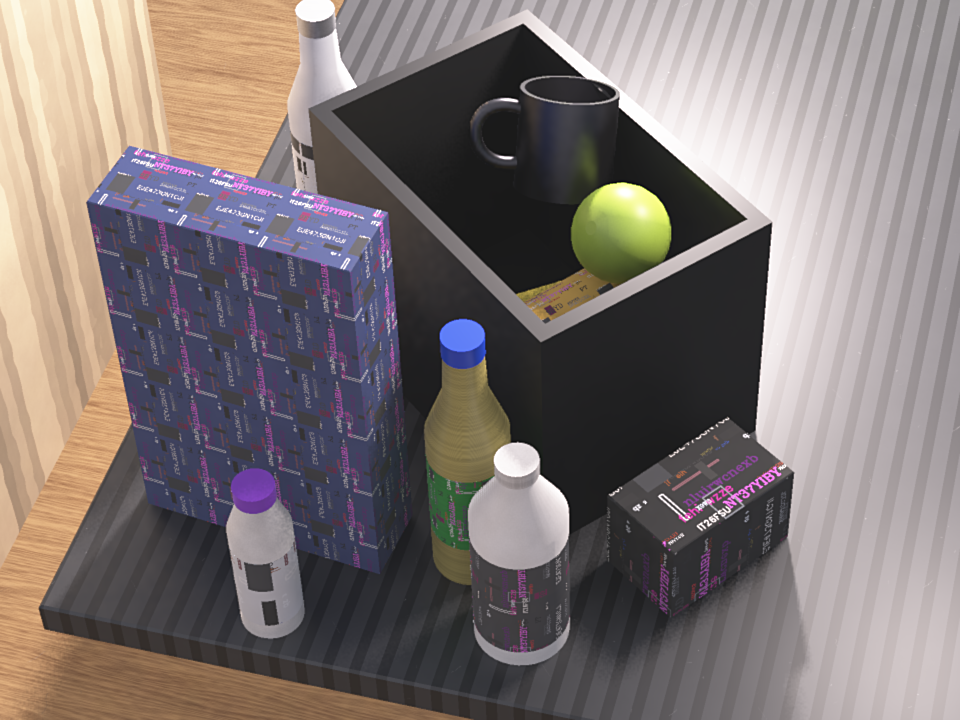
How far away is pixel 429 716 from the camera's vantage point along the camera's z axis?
7.782 ft

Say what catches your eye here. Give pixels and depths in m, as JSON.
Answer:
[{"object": "bottle", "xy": [460, 444], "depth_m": 1.606}]

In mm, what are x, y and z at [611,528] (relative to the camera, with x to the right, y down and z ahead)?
(95, 122, 1691)

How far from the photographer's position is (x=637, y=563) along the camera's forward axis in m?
1.684

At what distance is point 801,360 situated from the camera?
1856 millimetres

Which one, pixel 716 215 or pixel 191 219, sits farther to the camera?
pixel 716 215

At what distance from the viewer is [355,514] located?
1679 mm

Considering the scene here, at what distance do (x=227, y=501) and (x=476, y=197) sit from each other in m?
0.346

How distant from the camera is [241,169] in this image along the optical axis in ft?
9.699

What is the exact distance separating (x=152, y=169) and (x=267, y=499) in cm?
23.6

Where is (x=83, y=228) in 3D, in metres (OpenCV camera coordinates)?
(-0.438, -0.145, 2.585)

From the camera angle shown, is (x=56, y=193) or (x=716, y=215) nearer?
(x=716, y=215)

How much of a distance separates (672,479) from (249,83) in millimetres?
1531

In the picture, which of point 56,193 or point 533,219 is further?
point 56,193

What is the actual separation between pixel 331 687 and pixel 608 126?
45.5 centimetres

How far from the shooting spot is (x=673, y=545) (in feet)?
5.366

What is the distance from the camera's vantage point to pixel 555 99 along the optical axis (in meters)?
1.767

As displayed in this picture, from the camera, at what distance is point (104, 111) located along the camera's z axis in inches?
101.78
